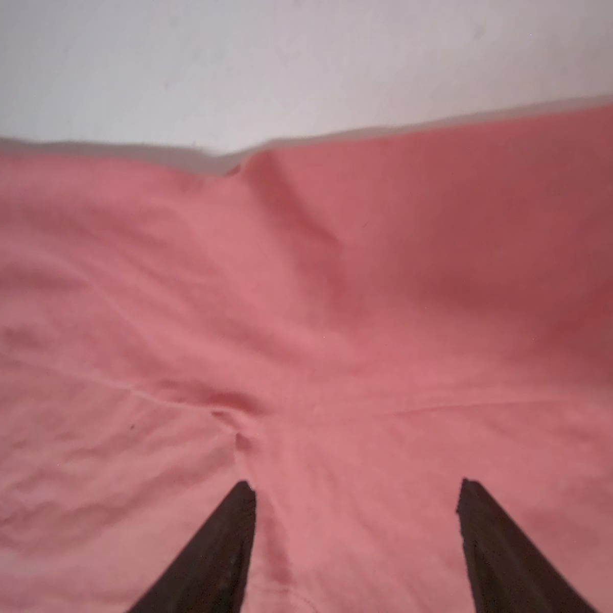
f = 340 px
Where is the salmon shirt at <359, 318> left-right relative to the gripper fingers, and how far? 5mm to the right
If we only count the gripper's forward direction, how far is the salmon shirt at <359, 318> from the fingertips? 89mm
